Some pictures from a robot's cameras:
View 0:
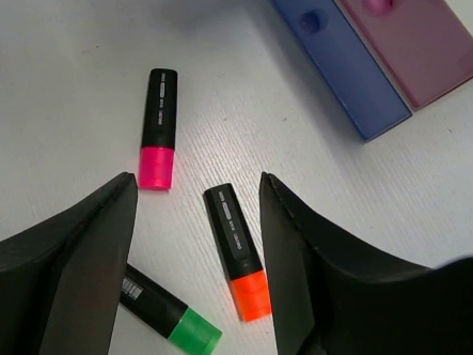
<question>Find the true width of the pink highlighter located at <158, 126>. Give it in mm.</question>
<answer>About 26 millimetres.</answer>
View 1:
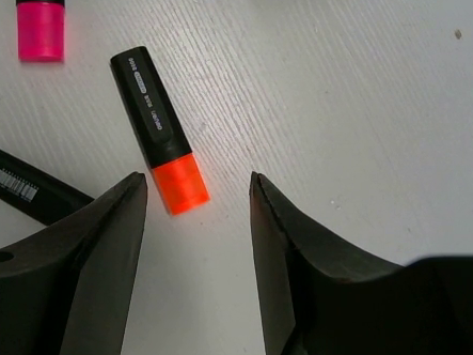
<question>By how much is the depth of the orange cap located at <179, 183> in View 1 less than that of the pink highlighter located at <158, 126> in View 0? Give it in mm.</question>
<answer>88 millimetres.</answer>
